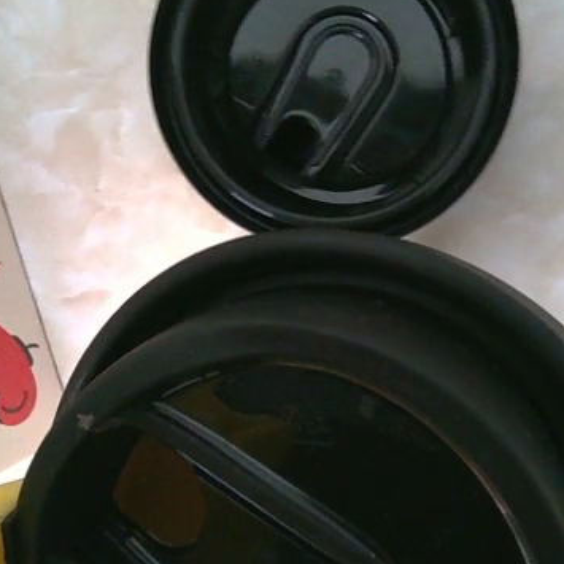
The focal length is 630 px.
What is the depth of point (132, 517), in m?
0.081
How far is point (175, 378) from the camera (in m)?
0.074
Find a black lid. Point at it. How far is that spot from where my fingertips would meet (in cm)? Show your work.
Where the fingertips would meet: at (328, 514), depth: about 9.3 cm
Black lid: at (336, 40), depth: about 16.6 cm
Ahead = object depth - fingertip depth = 16.6 - 9.3 = 7.3 cm
Right of the fingertips: about 0.2 cm
Down from the fingertips: about -9.9 cm
Total distance = sqrt(ahead^2 + right^2 + down^2) = sqrt(7.3^2 + 0.2^2 + (-9.9)^2) = 12.3 cm
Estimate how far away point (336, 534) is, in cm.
7.0
